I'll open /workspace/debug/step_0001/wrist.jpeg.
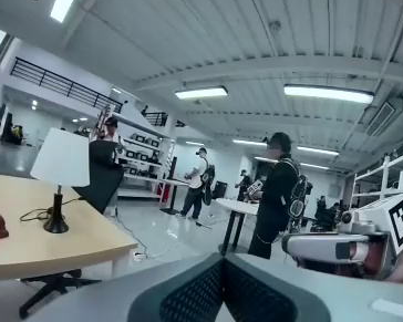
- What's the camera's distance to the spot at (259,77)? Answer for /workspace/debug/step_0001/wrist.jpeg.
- 2.58 metres
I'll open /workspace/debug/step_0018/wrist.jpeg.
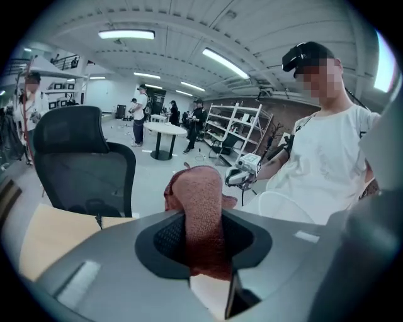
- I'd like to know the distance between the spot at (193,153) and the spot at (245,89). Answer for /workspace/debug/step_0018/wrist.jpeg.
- 2.77 metres
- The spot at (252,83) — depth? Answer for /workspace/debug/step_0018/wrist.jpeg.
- 2.05 metres
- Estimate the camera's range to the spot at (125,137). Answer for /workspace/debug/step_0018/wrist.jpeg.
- 2.53 metres
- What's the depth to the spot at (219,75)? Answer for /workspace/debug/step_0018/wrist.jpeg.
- 2.67 metres
